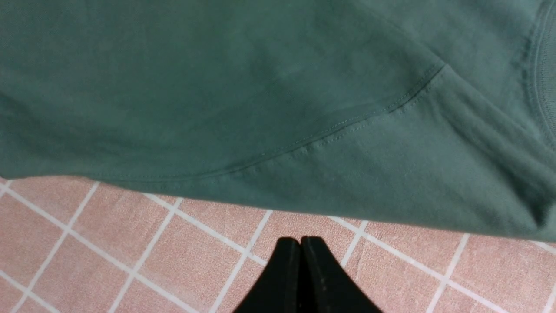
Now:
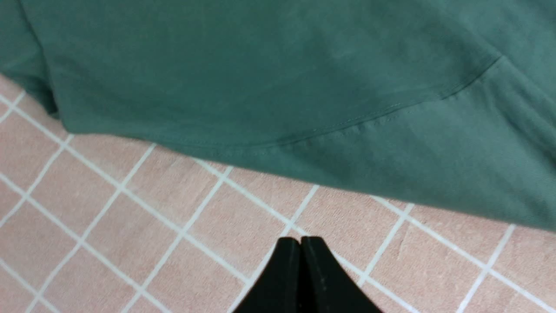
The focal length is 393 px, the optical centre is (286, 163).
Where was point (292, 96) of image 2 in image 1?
[239, 120]
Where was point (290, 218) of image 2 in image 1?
[245, 246]
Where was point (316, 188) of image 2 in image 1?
[270, 212]
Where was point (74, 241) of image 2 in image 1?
[21, 293]
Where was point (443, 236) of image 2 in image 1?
[399, 252]
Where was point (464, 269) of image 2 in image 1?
[423, 283]
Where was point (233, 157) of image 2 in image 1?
[182, 189]
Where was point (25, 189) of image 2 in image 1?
out of view
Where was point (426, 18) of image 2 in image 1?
[367, 32]
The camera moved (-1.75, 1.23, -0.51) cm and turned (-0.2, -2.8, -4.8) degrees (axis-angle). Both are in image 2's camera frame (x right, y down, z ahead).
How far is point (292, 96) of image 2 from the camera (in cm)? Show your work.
Match in image 1: (239, 120)
Lens distortion: small
Corrected for the turn = (239, 120) rotated by (0.2, 2.8, 4.8) degrees = (262, 116)
Disparity in x = 262 − 292 = -30 px
Pixels from centre = 262 − 286 = -24 px
Depth = (focal length × move right − pixels from centre × move ahead) ÷ disparity = (393 × (-1.75) − (-24) × (-0.51)) ÷ (-30) = (-687.75 − 12.24) ÷ (-30) = -699.99 ÷ (-30) = 23.3 cm
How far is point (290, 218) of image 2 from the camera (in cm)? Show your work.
Match in image 1: (245, 246)
Lens distortion: small
Corrected for the turn = (245, 246) rotated by (0.2, 2.8, 4.8) degrees = (258, 241)
Disparity in x = 258 − 290 = -32 px
Pixels from centre = 258 − 286 = -28 px
Depth = (focal length × move right − pixels from centre × move ahead) ÷ disparity = (393 × (-1.75) − (-28) × (-0.51)) ÷ (-32) = (-687.75 − 14.28) ÷ (-32) = -702.03 ÷ (-32) = 21.9 cm
